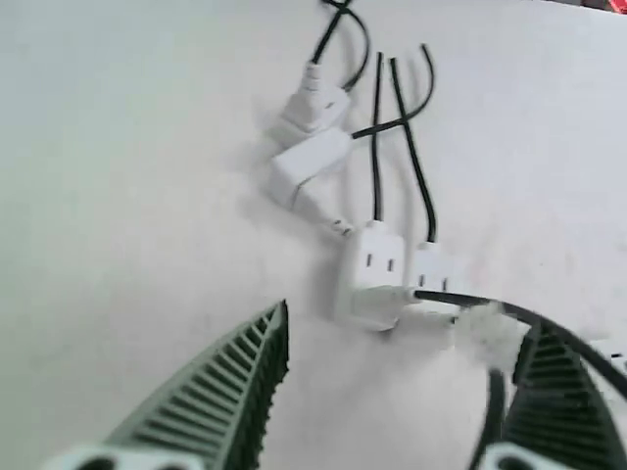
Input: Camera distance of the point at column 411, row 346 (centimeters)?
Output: ~23.0 centimeters
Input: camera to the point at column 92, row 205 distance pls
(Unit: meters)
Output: ~0.251 meters
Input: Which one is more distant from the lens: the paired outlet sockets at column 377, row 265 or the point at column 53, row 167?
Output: The point at column 53, row 167
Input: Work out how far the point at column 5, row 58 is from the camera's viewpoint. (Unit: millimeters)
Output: ~297 millimeters
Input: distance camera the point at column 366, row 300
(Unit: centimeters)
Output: ~21.6 centimeters
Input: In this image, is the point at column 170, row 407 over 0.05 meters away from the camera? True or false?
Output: True
